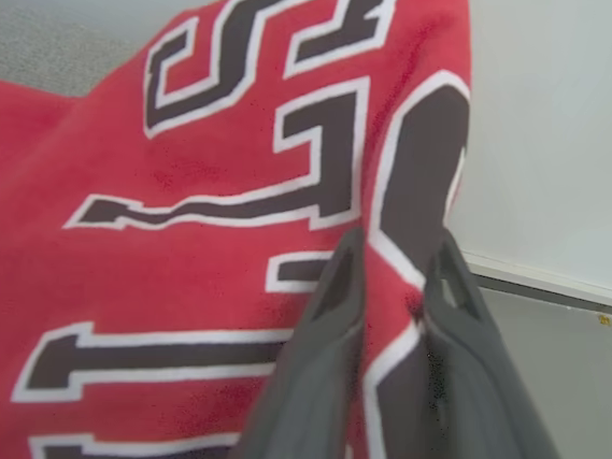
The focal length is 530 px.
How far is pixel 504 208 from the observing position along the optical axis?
49.7cm

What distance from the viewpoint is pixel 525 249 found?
558 mm

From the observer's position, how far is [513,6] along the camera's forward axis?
333 millimetres

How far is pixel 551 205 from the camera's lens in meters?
0.494

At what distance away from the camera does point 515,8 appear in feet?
1.096

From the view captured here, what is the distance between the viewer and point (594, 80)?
374 mm
